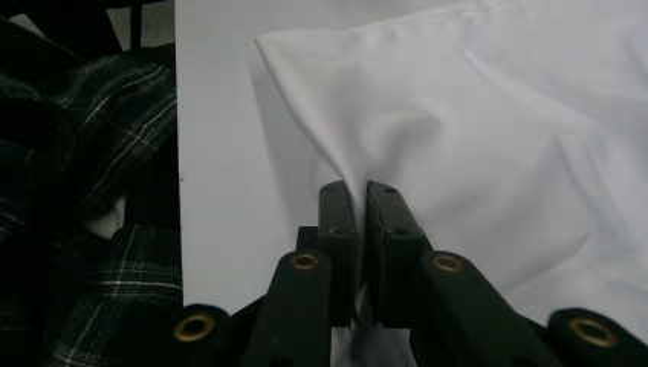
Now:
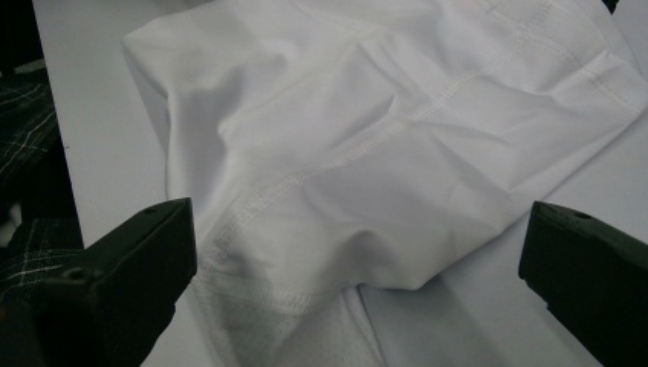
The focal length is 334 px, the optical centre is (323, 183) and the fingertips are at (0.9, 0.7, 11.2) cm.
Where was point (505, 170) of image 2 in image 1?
out of view
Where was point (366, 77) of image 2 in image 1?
[558, 190]
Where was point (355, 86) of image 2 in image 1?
[542, 201]
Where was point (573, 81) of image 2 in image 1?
out of view
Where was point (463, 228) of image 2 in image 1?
out of view
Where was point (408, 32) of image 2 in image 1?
[628, 140]
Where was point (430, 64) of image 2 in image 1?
[645, 195]
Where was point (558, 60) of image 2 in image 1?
out of view
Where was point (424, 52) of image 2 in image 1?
[643, 175]
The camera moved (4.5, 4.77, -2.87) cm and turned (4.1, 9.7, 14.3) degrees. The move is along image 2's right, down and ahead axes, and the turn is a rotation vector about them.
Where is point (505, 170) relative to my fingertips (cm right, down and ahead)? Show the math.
In image 1: out of view, so can't triangulate
Estimated depth ≈ 13.6 cm
Right of the camera = (x − centre x) × depth ÷ focal length = (505 − 323) × 13.6 ÷ 334 = 7.4 cm
Down from the camera = (y − centre y) × depth ÷ focal length = (170 − 183) × 13.6 ÷ 334 = -0.5 cm
Offset = (right, down, depth) − fingertips = (7.4, -0.5, 13.6) − (0.9, 0.7, 11.2) = (6.5, -1.2, 2.4) cm
Would the fingertips close on that exact spot? no
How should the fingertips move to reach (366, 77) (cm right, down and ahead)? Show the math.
In image 1: (558, 190)
Lens distortion: small
With the camera's turn undone = (558, 190) rotated by (-4.1, -9.7, -14.3) degrees = (480, 166)
Shift in x = 480 − 366 = 114 px
Pixels from centre = 480 − 323 = 157 px
Depth = (focal length × move right − pixels from centre × move ahead) ÷ shift = (334 × 4.5 − 157 × (-2.87)) ÷ 114 = (1503 − (-450.59)) ÷ 114 = 1953.59 ÷ 114 = 17.1 cm
Right of the camera = (x − centre x) × depth ÷ focal length = (366 − 323) × 17.1 ÷ 334 = 2.2 cm
Down from the camera = (y − centre y) × depth ÷ focal length = (77 − 183) × 17.1 ÷ 334 = -5.4 cm
Offset = (right, down, depth) − fingertips = (2.2, -5.4, 17.1) − (0.9, 0.7, 11.2) = (1.3, -6.1, 5.9) cm
Would the fingertips close on that exact spot? no
